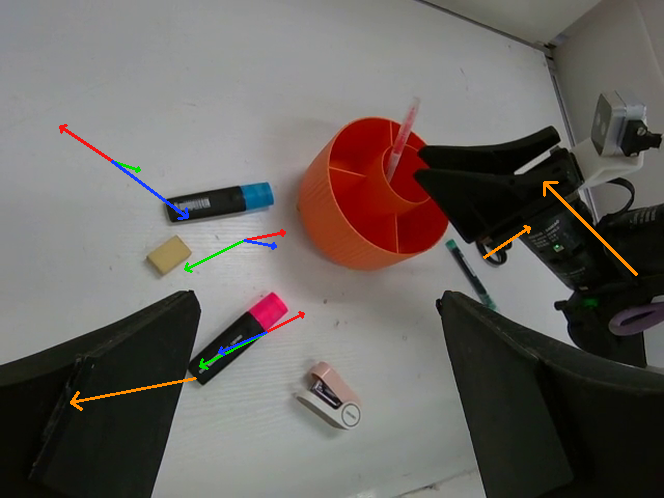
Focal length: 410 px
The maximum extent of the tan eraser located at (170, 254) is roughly 3.4 cm.
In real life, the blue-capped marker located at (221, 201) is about 10.6 cm long.
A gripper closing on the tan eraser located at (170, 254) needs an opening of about 2.4 cm.
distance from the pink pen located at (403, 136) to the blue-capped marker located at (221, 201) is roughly 18.3 cm
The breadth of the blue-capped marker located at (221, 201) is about 2.7 cm.
